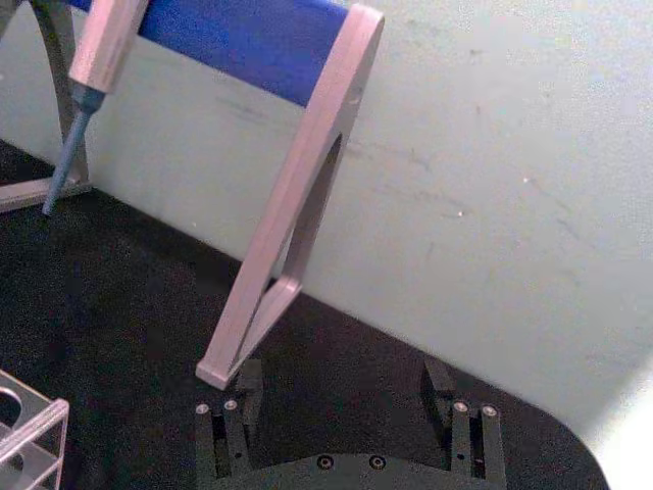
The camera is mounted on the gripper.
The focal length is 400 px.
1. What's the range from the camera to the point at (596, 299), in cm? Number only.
38.4
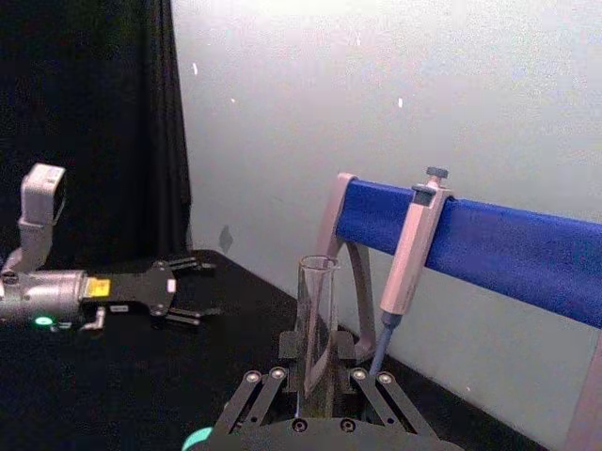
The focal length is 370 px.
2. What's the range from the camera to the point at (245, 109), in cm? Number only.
76.3
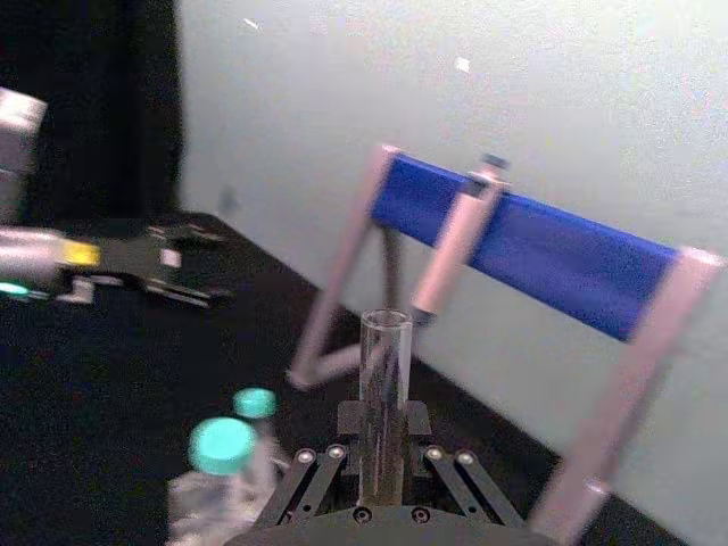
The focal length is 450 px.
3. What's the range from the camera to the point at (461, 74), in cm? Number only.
48.5
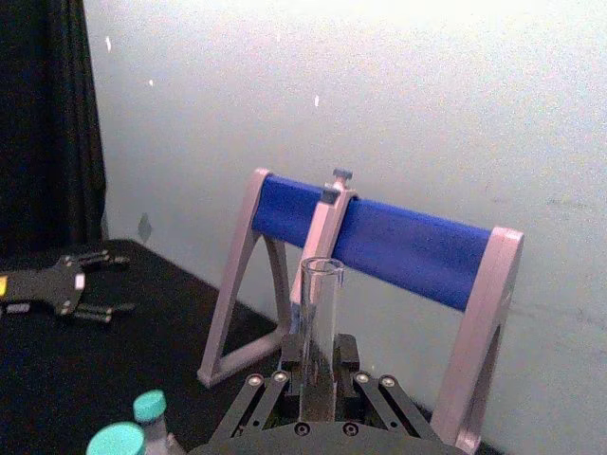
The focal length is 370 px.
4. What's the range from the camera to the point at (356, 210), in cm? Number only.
36.3
